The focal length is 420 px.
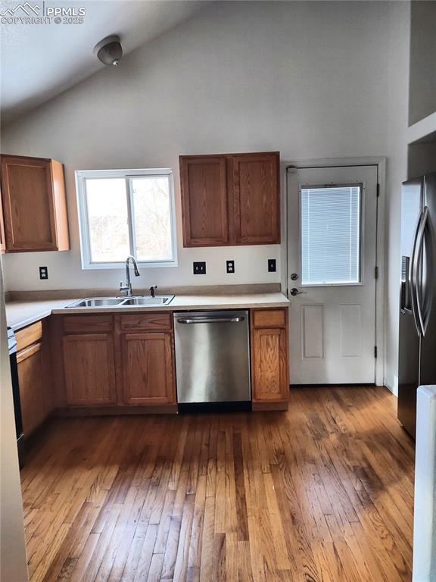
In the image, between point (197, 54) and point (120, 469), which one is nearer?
point (120, 469)

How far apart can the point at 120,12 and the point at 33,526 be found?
3.17 m

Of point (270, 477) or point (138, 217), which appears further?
point (138, 217)

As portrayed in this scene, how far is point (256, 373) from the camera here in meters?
3.35

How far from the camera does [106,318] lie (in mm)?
3332

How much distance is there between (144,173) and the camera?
3789 millimetres

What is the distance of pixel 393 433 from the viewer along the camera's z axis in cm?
297

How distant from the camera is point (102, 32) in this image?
3.02 meters

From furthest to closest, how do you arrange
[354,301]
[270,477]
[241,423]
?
[354,301]
[241,423]
[270,477]

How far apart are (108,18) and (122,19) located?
151 millimetres

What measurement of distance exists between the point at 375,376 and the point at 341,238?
1308 millimetres

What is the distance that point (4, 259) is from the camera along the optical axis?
3818 mm

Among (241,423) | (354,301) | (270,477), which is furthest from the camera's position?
(354,301)

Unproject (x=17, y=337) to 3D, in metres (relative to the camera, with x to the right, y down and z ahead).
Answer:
(-1.34, 0.31, 2.84)

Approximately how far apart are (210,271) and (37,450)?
197 cm

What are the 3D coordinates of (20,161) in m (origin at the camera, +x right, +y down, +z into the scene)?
(-1.54, -1.01, 3.30)

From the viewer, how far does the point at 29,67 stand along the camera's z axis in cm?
294

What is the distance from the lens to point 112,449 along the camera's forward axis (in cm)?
292

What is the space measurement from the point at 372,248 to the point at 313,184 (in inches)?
30.4

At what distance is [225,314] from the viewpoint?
10.8ft

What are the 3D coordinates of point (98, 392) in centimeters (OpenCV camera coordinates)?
(-96, 81, 340)

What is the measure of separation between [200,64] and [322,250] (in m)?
1.92

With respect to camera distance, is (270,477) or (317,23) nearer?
(270,477)
